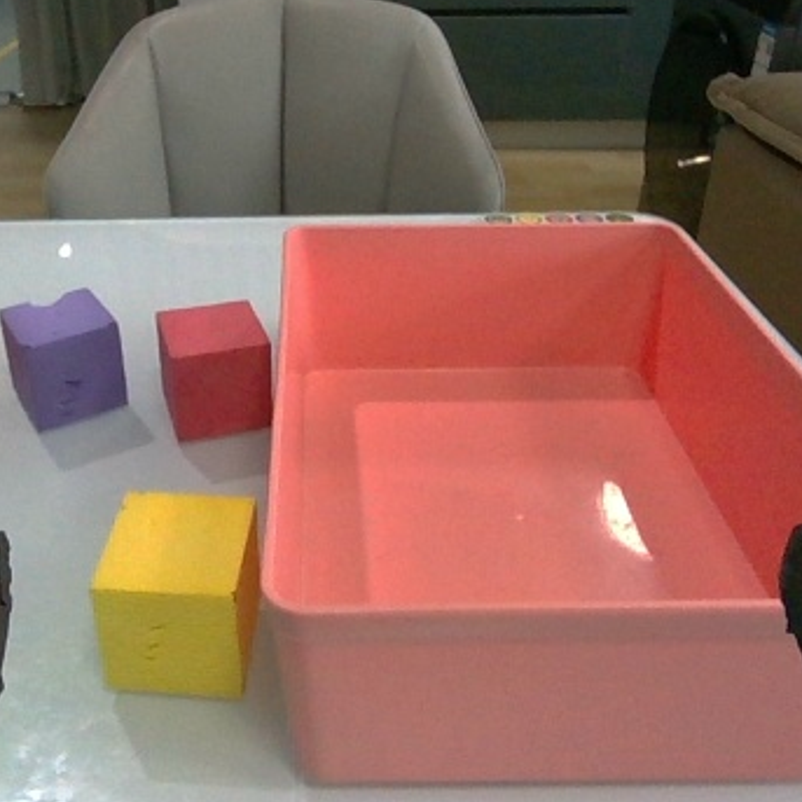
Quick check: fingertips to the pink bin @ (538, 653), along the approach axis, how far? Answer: Approximately 15 centimetres.
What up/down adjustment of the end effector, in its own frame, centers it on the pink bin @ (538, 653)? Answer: 18 centimetres down.
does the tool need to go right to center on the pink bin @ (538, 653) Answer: Yes.
